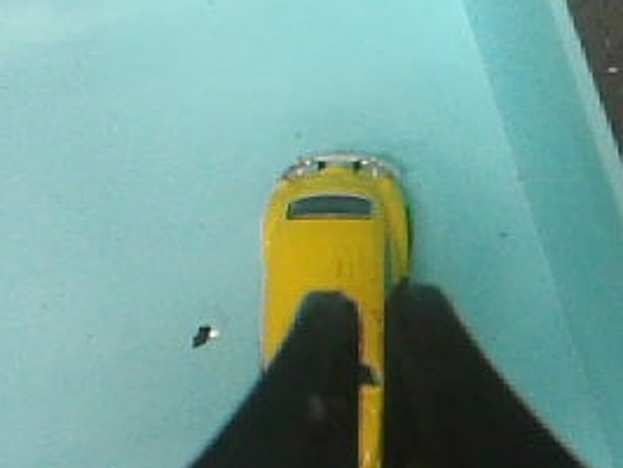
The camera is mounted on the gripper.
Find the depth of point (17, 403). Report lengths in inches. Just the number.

14.7

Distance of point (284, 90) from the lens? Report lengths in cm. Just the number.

39.1

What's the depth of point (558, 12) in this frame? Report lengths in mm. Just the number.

282

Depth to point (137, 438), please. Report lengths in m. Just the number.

0.367

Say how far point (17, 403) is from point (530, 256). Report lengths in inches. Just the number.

6.6

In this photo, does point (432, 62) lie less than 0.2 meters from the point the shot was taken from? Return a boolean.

False

